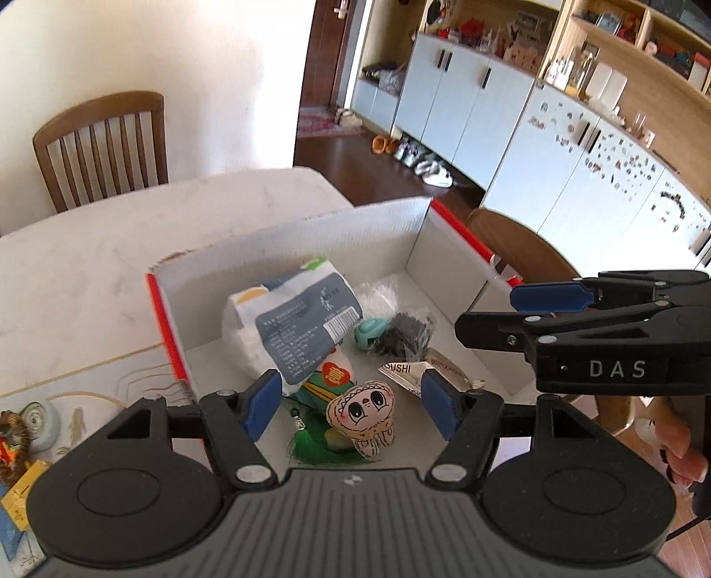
**What's the grey-blue label @ (300, 332)'s width?**
Roughly 50 millimeters

**Quick one: depth of the small pink plush rabbit-faced charm @ (361, 412)?**
Roughly 228 millimeters

